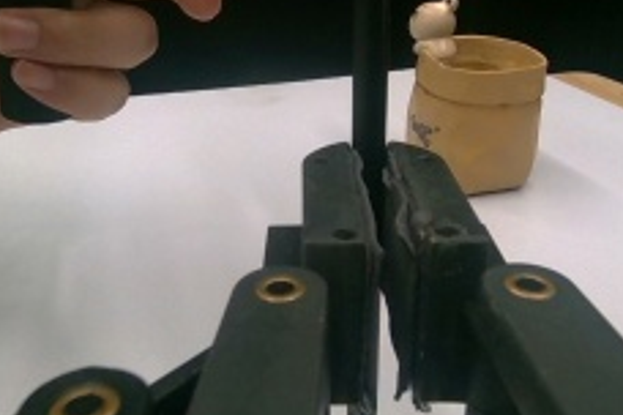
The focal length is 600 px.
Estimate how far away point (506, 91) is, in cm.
31.7
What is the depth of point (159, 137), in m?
0.425
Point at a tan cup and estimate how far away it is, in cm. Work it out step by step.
Location: (476, 113)
Opposite edges: (410, 93), (541, 99)
Apparent span = sqrt((541 - 410)^2 + (99 - 93)^2) = 131 px
Physical span: about 7.3 cm
Depth = focal length * physical span / apparent span = 600 * 7.3 / 131 = 33.4 cm
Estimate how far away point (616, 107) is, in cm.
48.4
